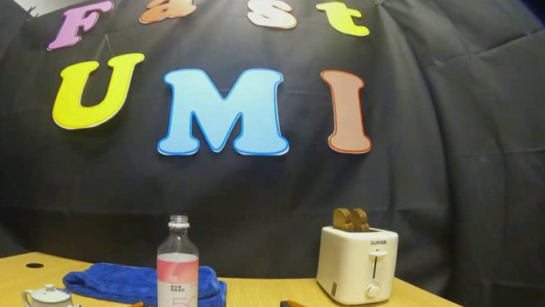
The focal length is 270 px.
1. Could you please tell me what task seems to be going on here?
It looks like a toasting task, as slices of bread are sticking out of a toaster, though no action is clearly under way.
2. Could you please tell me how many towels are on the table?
There is one blue towel on the table.
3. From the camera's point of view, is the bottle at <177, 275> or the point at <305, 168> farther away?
point at <305, 168>
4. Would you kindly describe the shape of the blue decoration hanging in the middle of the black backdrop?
The letter M.
